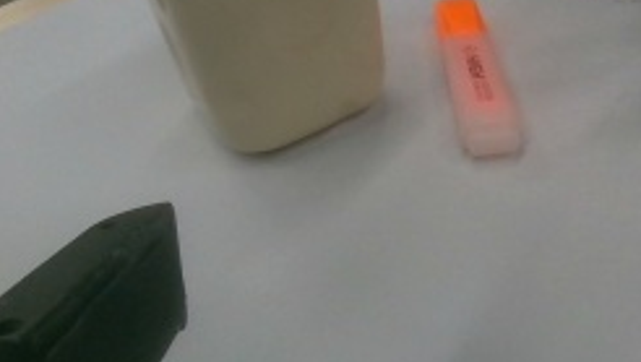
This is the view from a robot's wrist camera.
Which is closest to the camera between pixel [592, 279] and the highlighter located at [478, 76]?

Pixel [592, 279].

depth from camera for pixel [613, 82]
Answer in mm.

250 millimetres.

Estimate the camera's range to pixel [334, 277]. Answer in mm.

199 millimetres.

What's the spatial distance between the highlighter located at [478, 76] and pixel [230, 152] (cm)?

11.5 centimetres.

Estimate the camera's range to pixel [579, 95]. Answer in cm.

24.7 centimetres.

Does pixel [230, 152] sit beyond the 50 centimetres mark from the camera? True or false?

False.

